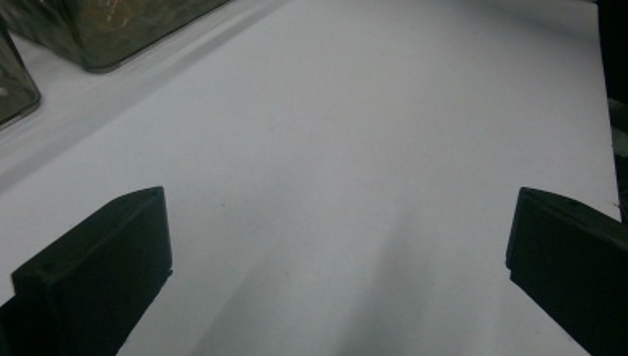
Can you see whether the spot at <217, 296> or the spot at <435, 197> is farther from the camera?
The spot at <435, 197>.
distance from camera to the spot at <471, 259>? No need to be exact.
0.15 m.
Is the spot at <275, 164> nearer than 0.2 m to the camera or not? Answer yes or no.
Yes.
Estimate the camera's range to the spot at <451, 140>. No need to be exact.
0.20 m.
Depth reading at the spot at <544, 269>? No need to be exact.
0.07 m.
